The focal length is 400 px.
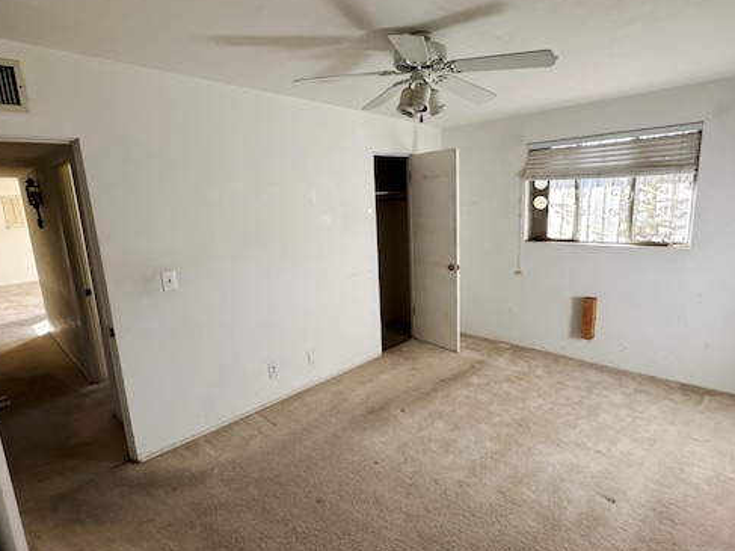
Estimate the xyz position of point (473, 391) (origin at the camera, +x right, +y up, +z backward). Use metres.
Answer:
(0.87, -0.96, -3.26)

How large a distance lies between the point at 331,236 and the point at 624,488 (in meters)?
2.60

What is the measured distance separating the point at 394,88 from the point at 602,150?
222cm

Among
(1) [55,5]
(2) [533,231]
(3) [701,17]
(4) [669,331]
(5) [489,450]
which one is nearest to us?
(1) [55,5]

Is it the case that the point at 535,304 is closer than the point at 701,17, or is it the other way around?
the point at 701,17

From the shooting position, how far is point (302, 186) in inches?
123

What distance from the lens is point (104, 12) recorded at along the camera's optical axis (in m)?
1.61

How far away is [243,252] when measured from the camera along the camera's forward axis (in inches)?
111

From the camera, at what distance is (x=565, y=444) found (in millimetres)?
2544

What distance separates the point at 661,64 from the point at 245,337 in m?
3.27

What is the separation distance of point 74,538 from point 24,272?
8.84 metres

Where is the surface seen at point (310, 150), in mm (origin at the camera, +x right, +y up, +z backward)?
(-459, 993, -3146)

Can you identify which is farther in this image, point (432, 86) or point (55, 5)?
point (432, 86)

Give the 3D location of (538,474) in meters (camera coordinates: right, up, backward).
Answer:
(0.98, -1.15, -2.28)

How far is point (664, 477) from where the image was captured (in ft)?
7.33

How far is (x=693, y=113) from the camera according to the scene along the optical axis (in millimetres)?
2973

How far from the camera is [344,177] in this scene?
11.3ft

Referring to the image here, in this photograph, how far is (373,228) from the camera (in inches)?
149

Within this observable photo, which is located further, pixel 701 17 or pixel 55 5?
pixel 701 17

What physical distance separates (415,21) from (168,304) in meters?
2.10

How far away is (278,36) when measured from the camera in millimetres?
1881

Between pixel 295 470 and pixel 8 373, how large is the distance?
11.6 feet

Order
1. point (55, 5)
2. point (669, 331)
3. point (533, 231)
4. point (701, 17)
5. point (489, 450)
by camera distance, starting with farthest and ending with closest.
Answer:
point (533, 231), point (669, 331), point (489, 450), point (701, 17), point (55, 5)
